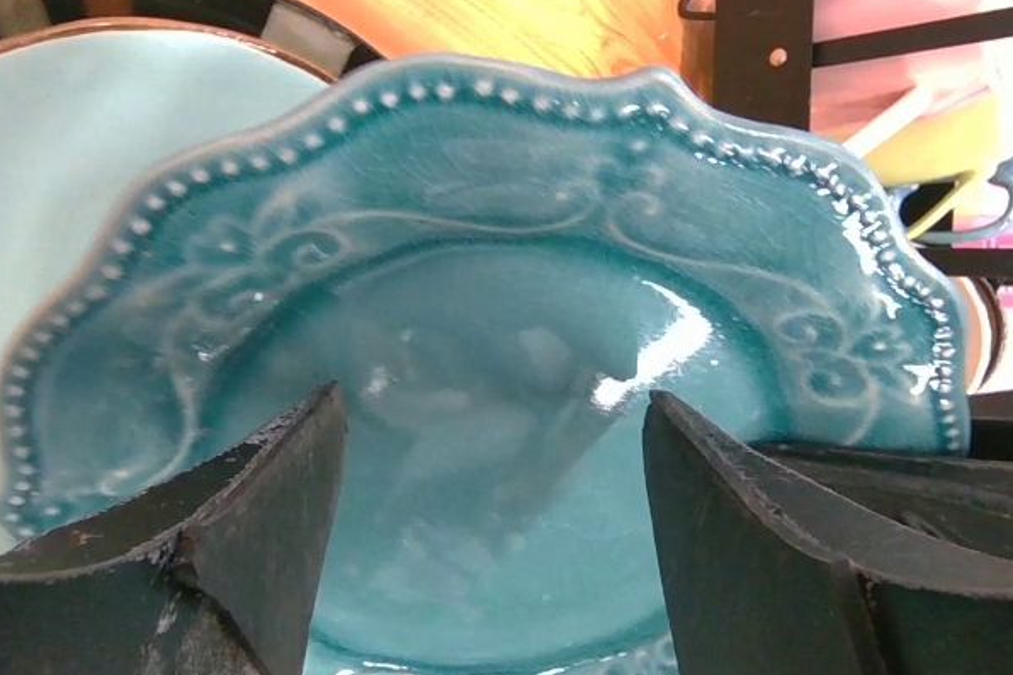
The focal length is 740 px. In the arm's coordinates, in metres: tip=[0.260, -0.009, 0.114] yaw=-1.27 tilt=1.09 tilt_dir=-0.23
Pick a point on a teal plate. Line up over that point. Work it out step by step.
Teal plate: at (505, 242)
Spot straight below the gripper: (484, 397)
Error right in the picture ≈ -0.010 m (measured parallel to the ground, though from here the point appears right of the landing spot)
Error up in the picture ≈ 0.030 m
Picture right, in the arm's axes = (cos(yaw), sin(yaw)) = (cos(-1.27), sin(-1.27)) = (0.296, -0.955)
Picture up, in the arm's axes = (-sin(yaw), cos(yaw)) = (0.955, 0.296)
Move = error right × picture right + error up × picture up = -0.010 × (0.296, -0.955) + 0.030 × (0.955, 0.296) = (0.026, 0.018) m
Target = tip + move = (0.260, -0.009) + (0.026, 0.018) = (0.286, 0.009) m
Length of the move = √(0.026² + 0.018²) = 0.032 m
Lined up already (within 0.02 m)? 0.032 ≥ 0.02, so no
